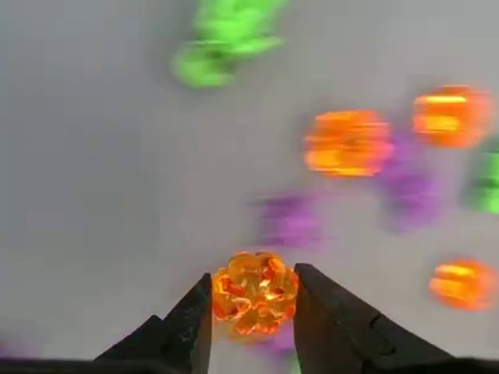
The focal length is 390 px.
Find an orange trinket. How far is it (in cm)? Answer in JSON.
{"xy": [347, 139], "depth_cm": 13.3}
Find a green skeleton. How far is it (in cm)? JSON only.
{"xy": [234, 22], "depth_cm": 10.6}
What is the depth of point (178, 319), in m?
0.07
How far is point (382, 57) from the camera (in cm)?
13.6
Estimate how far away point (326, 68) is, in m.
0.13
